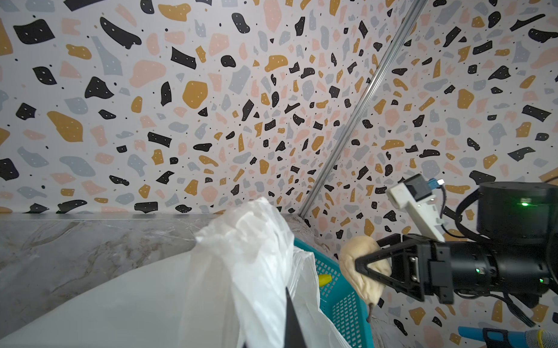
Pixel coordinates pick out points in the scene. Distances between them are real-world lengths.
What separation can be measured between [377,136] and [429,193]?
23.47 inches

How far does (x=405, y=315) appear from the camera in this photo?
2.214 ft

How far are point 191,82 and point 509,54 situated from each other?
2.868ft

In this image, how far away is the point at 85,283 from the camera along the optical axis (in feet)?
1.14

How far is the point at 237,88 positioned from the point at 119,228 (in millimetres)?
434

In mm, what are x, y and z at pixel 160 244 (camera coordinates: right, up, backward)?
(-291, -161, -484)

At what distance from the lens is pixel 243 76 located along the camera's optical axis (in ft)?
1.78

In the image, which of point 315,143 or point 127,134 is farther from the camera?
point 315,143

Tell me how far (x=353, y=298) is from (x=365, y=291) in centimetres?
26.6

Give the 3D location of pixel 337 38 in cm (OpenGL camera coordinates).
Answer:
(18.0, 39.1, -64.5)

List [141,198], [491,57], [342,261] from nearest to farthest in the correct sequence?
1. [342,261]
2. [141,198]
3. [491,57]

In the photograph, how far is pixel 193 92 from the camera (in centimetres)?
49.6

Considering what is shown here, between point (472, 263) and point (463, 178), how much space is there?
52.8 cm

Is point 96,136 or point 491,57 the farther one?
point 491,57

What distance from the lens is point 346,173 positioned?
0.89 metres

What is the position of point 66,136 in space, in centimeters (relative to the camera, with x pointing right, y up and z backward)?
(-42.3, 7.0, -40.2)

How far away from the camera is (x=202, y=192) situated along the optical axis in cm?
64.3

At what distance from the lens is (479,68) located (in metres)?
0.64

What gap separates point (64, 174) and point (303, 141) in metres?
0.67

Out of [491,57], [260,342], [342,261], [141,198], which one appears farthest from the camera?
[491,57]

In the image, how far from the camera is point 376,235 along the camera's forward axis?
0.78 meters

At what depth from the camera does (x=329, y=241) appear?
900 millimetres

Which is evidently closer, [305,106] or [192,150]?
[192,150]
